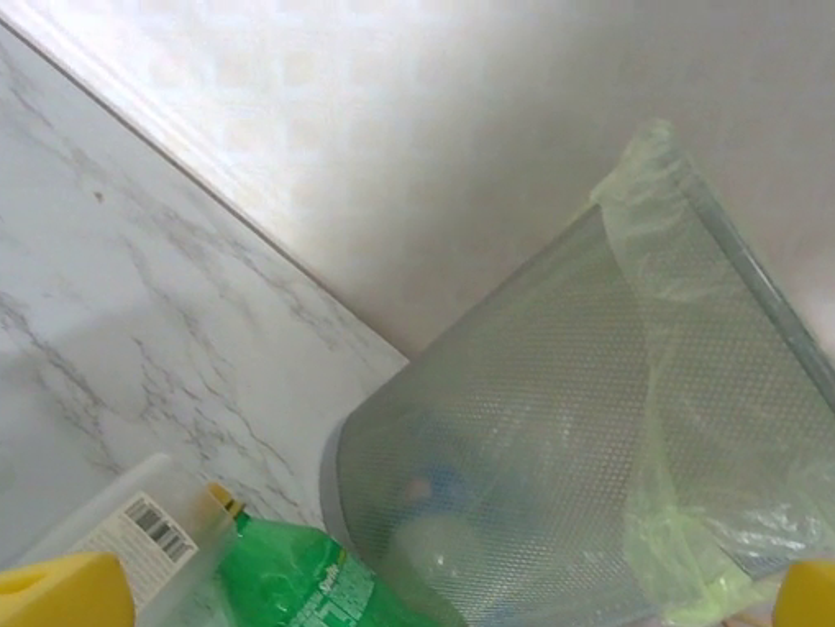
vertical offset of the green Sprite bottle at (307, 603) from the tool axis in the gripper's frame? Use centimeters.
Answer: down: 15.7
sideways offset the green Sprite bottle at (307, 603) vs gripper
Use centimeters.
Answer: left: 6.7
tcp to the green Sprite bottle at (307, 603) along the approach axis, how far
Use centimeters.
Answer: 13.8
